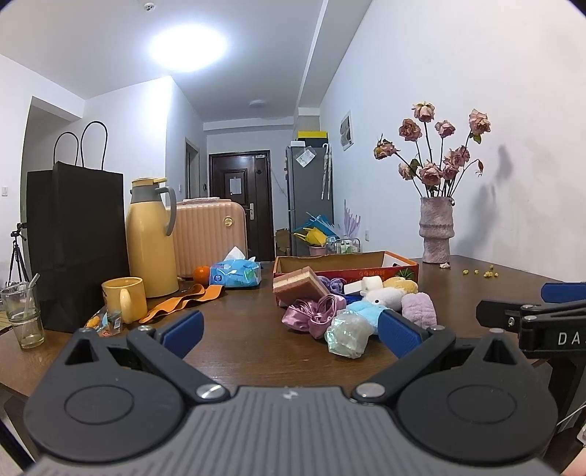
the tissue pack at (236, 273) distance from the yellow mug at (123, 298) (centimeters): 32.9
farther from lens, the black paper bag at (79, 238) or the yellow thermos at (150, 238): yellow thermos
closer to camera (the tissue pack at (236, 273) vs the yellow mug at (123, 298)): yellow mug
farther from camera (pixel (84, 226) vs pixel (150, 62)): pixel (150, 62)
pixel (480, 268) vs the orange strap at (183, 302) farther: pixel (480, 268)
